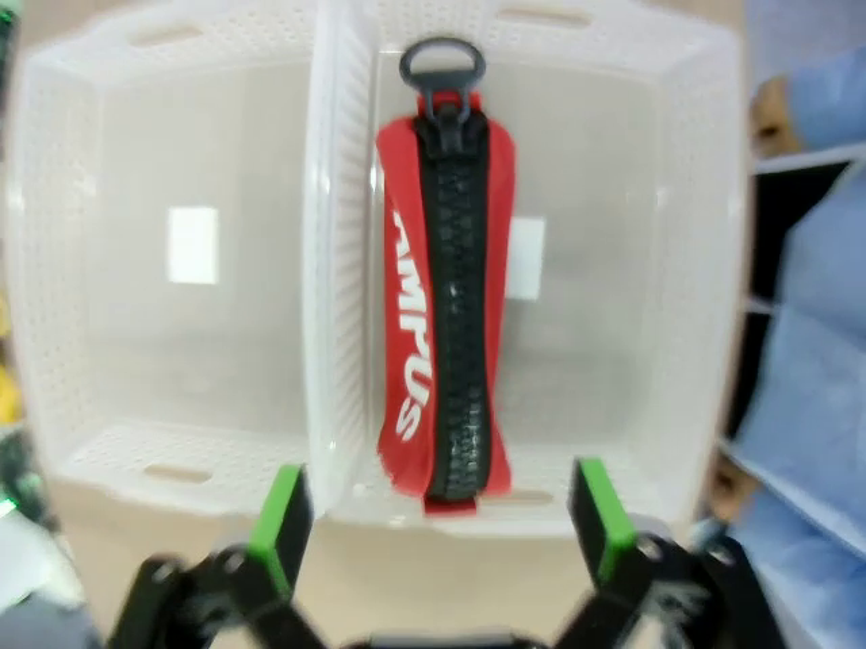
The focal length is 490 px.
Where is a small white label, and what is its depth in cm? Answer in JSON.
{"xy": [528, 229], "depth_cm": 29.4}
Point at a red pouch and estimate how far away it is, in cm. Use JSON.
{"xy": [447, 158], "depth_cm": 19.8}
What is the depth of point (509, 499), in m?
0.280
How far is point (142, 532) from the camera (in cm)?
36.0
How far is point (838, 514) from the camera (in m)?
0.238
